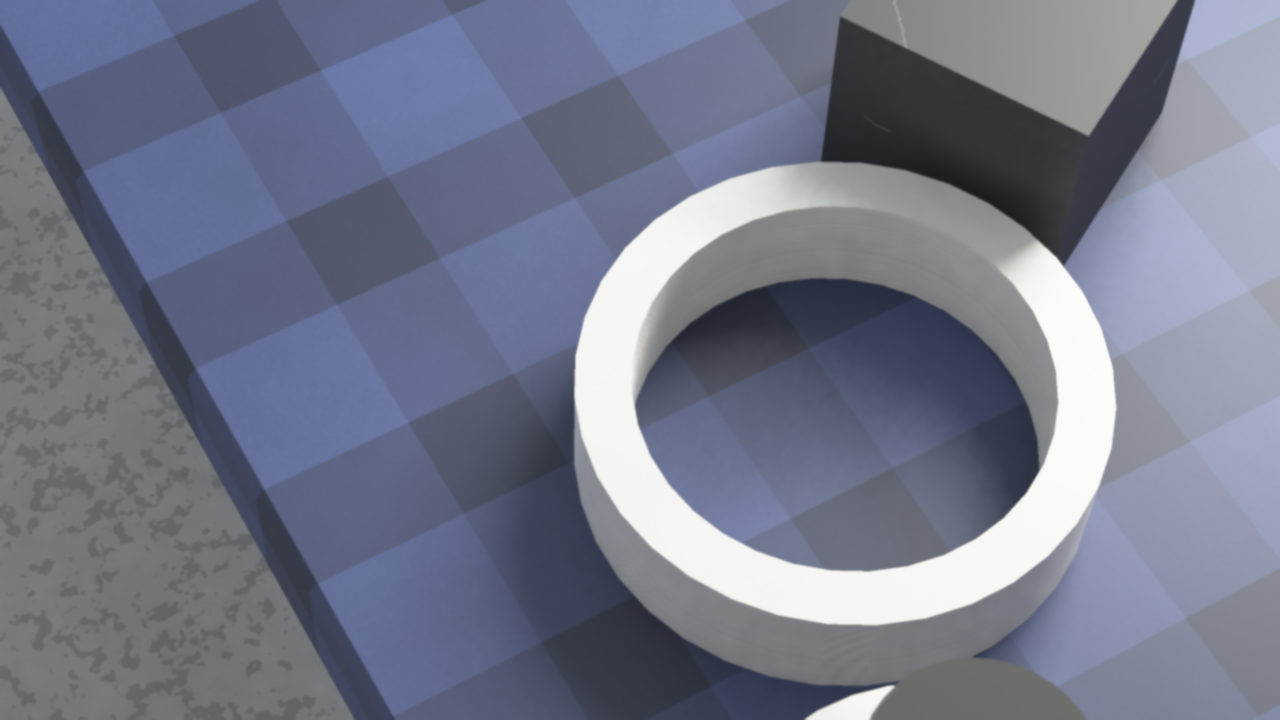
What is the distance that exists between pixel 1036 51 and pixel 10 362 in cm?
111.2

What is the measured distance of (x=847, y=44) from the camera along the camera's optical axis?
0.524 m

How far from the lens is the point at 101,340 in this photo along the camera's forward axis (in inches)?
61.23

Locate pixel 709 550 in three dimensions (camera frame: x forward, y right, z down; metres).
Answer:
(0.490, 0.012, 0.033)

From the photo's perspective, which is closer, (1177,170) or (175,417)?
(1177,170)

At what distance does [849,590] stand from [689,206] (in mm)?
83

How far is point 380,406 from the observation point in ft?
1.744

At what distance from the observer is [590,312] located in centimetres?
51.5

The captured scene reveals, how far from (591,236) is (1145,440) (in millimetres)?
112

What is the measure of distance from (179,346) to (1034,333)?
15.9 cm

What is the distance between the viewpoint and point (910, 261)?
0.539 metres

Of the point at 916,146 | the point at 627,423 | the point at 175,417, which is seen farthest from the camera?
the point at 175,417

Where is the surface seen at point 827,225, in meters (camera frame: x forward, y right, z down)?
(0.534, 0.035, -0.025)

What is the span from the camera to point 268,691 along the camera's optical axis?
4.750 ft

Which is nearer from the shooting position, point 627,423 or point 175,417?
point 627,423

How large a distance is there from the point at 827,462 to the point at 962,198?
0.055m

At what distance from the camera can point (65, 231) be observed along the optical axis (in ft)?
5.224

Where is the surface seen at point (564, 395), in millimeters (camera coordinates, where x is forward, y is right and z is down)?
(534, -14, 7)

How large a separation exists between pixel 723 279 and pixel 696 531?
6.5cm

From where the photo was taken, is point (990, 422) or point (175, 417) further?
point (175, 417)

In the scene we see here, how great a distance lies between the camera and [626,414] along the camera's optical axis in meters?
0.504

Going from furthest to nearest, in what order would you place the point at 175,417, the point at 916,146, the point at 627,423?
the point at 175,417 → the point at 916,146 → the point at 627,423

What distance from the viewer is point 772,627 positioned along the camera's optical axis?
0.489 meters
